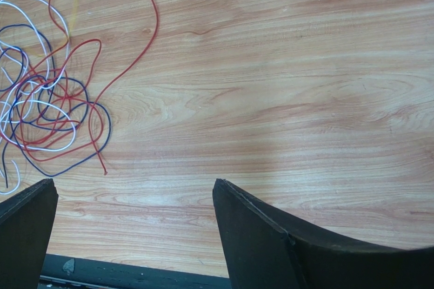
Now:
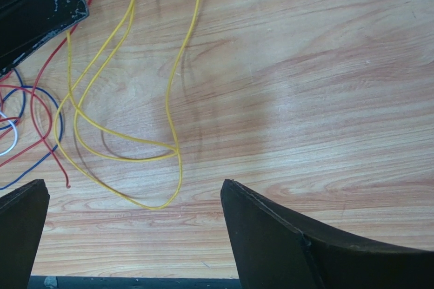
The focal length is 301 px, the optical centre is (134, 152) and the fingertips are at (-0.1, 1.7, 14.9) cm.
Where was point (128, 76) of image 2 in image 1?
[164, 104]
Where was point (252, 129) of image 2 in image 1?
[248, 153]
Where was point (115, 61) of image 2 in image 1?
[156, 93]
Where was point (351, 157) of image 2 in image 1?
[321, 183]
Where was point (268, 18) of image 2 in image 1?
[266, 77]
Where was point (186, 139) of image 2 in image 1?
[199, 155]
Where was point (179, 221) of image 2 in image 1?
[185, 220]
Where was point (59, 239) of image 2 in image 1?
[86, 225]
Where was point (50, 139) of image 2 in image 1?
[98, 143]
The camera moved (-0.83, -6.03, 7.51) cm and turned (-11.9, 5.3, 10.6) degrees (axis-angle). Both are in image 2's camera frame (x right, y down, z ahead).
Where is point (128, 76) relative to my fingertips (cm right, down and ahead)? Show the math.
In image 1: (164, 104)
Lens distortion: small
With the camera's turn undone = (164, 104) rotated by (11.9, -5.3, -10.6) degrees = (121, 35)
Parallax in y = 35 - 76 = -41 px
Pixels from centre = 35 - 152 = -117 px
Depth = (focal length * move down - pixels from centre * move ahead) / parallax = (301 * (-6.03) - (-117) * 7.51) / (-41) = (-1815.03 - (-878.67)) / (-41) = -936.36 / (-41) = 22.8 cm
Right of the camera = (x - centre x) * depth / focal length = (128 - 134) * 22.8 / 301 = -0.5 cm
Down from the camera = (y - centre y) * depth / focal length = (76 - 152) * 22.8 / 301 = -5.8 cm
Offset = (right, down, depth) - fingertips = (-0.5, -5.8, 22.8) - (-0.1, 1.7, 14.9) = (-0.4, -7.5, 7.9) cm
Would the fingertips close on that exact spot? no
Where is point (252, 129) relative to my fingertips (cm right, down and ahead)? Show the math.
In image 1: (248, 153)
Lens distortion: small
With the camera's turn undone = (248, 153) rotated by (11.9, -5.3, -10.6) degrees = (212, 72)
Parallax in y = 72 - 129 = -57 px
Pixels from centre = 72 - 152 = -80 px
Depth = (focal length * move down - pixels from centre * move ahead) / parallax = (301 * (-6.03) - (-80) * 7.51) / (-57) = (-1815.03 - (-600.8)) / (-57) = -1214.23 / (-57) = 21.3 cm
Right of the camera = (x - centre x) * depth / focal length = (252 - 134) * 21.3 / 301 = 8.4 cm
Down from the camera = (y - centre y) * depth / focal length = (129 - 152) * 21.3 / 301 = -1.6 cm
Offset = (right, down, depth) - fingertips = (8.4, -1.6, 21.3) - (-0.1, 1.7, 14.9) = (8.5, -3.3, 6.4) cm
Would the fingertips close on that exact spot? no
